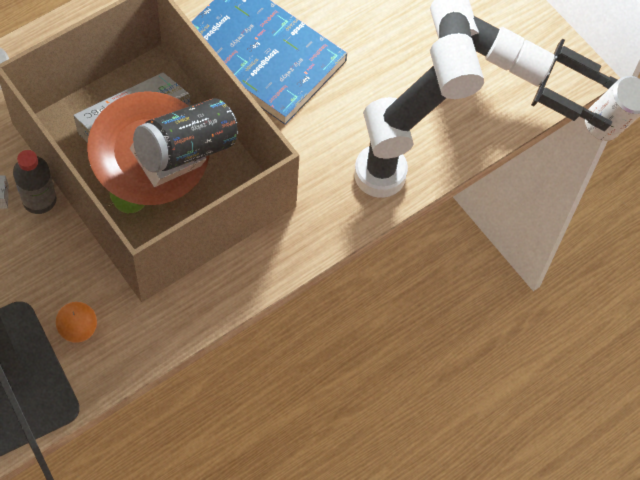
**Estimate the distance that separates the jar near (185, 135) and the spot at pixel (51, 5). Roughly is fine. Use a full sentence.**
The distance of the jar near (185, 135) from the spot at pixel (51, 5) is about 1.5 m.

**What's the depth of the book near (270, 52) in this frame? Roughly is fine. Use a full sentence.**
From the lens, the book near (270, 52) is about 2.3 m away.

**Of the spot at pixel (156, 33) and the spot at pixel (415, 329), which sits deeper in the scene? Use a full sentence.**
Out of the spot at pixel (156, 33) and the spot at pixel (415, 329), the one further from the camera is the spot at pixel (415, 329).

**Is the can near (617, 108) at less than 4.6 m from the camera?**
Yes

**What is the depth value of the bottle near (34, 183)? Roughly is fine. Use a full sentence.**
By my estimate, the bottle near (34, 183) is 2.1 m from the camera.

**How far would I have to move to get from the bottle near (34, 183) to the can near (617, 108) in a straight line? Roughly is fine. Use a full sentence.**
The distance separating the bottle near (34, 183) and the can near (617, 108) is roughly 0.9 m.

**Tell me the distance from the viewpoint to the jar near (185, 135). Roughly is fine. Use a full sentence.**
Measured from the camera, the jar near (185, 135) is 2.0 m away.

